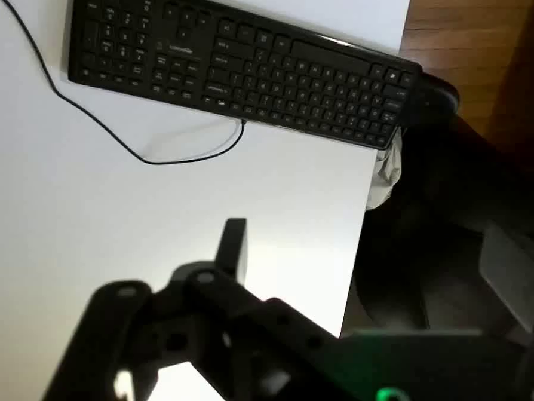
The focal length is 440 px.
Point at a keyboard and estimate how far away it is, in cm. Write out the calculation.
Pixel: (169, 47)
Opposite edges: (72, 22), (407, 98)
Size in pixels = √((407 − 72)² + (98 − 22)²) = 344 px
Actual size ≈ 44.0 cm
Depth = focal length × actual size / size in pixels = 440 × 44.0 / 344 = 56.3 cm
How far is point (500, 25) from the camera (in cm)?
137.7
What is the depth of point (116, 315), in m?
0.098
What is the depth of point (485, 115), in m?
1.561
